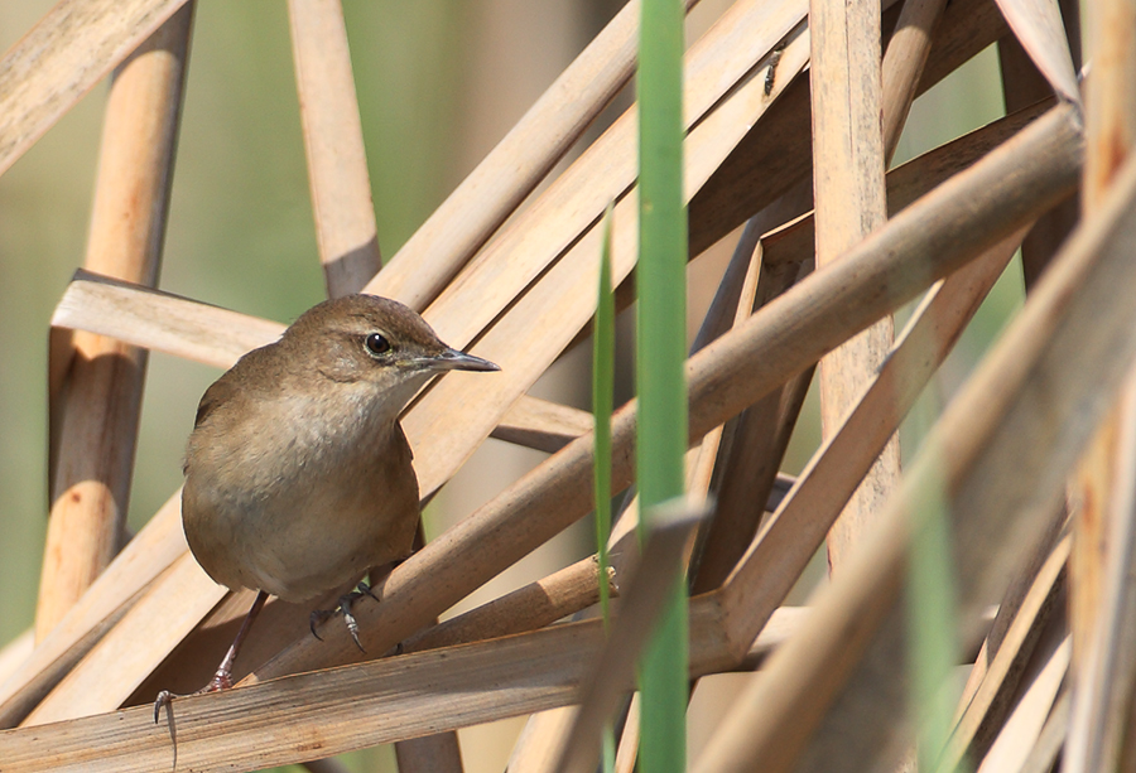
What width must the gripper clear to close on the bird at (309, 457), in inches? approx. 2.1 inches
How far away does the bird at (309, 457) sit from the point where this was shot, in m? approx. 0.369 metres
